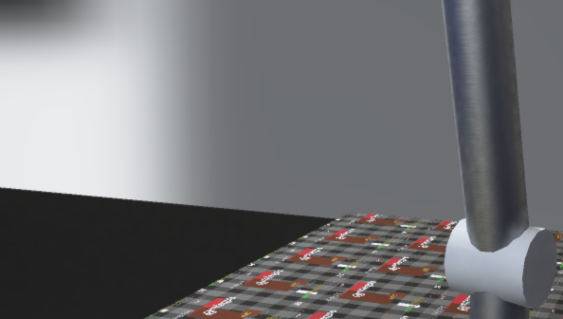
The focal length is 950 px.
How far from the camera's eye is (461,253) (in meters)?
0.90

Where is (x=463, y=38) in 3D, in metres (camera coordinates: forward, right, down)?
(0.813, 0.157, -0.104)

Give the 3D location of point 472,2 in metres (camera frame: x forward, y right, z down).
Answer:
(0.797, 0.161, -0.133)

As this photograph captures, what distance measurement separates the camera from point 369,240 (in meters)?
1.76

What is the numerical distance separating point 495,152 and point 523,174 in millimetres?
48

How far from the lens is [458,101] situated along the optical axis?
843mm

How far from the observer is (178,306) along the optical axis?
1381 millimetres

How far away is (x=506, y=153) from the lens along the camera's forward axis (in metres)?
0.84

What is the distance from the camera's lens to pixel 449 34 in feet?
2.70

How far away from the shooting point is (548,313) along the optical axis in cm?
132.4

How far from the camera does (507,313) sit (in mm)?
890

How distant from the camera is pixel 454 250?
90.3 centimetres

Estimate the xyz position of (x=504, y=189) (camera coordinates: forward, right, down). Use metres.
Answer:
(0.855, 0.203, 0.027)
